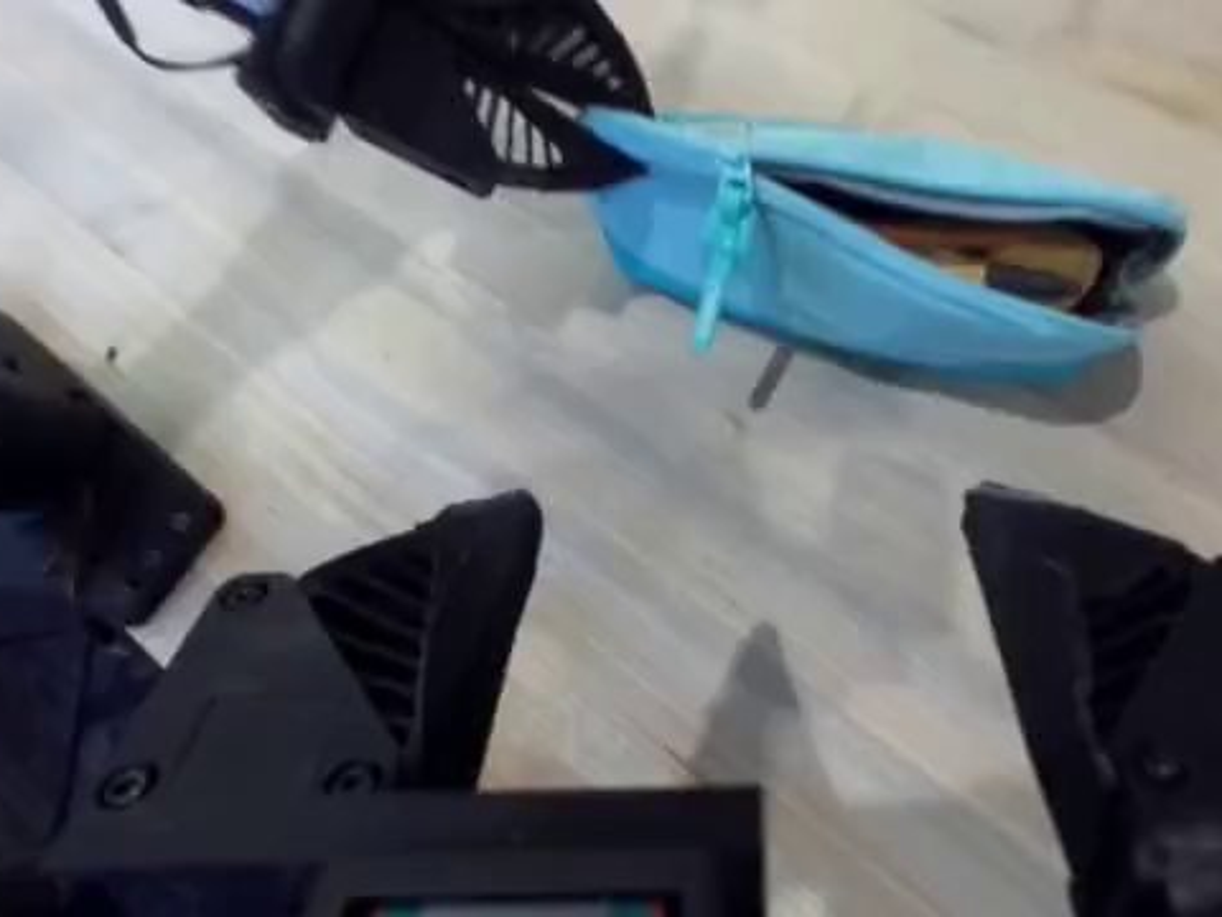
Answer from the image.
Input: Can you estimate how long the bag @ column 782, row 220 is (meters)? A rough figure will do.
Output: 0.22m end to end.
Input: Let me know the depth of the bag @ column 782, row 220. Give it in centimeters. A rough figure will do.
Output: About 33cm from the camera.
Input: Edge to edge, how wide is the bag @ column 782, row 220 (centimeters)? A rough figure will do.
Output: 8cm or so.
